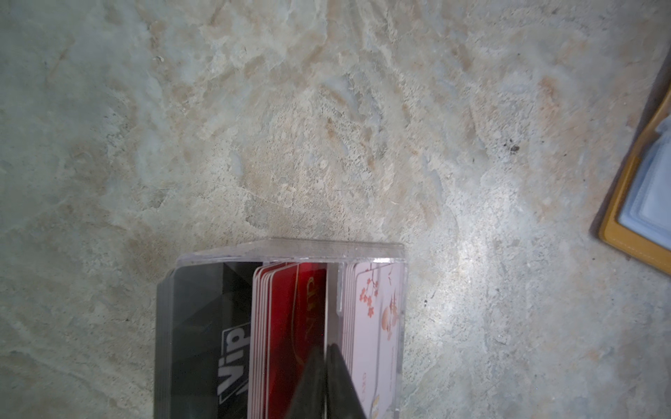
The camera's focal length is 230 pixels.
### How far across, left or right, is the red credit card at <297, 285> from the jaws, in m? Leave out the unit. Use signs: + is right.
-0.010

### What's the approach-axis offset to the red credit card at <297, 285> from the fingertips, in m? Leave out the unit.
0.017

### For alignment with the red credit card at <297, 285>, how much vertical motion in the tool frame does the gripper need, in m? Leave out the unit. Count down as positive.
-0.021

